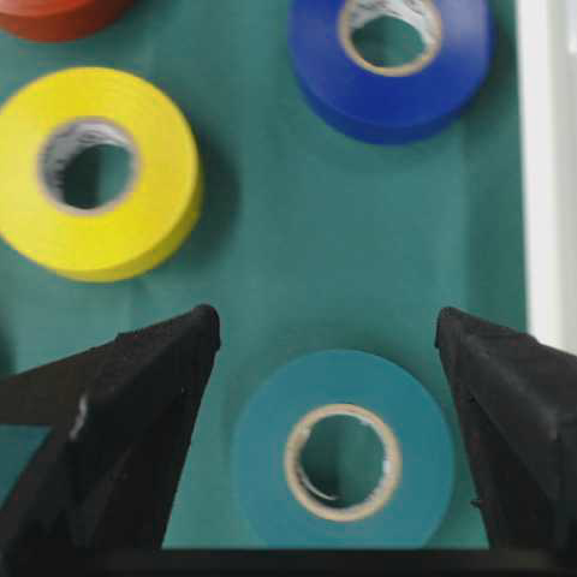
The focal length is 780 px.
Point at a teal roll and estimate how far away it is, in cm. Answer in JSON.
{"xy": [261, 445], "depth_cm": 25.7}
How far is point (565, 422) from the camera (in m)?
0.091
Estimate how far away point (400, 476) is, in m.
0.254
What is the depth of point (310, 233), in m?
0.287
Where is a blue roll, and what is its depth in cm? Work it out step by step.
Pixel: (465, 73)
Endpoints: (295, 72), (486, 72)
Span in the image = 486 - 295 = 191 px
True span ≈ 6.9 cm
Distance = focal length · true span / span in the image = 780 · 6.9 / 191 = 28.2 cm
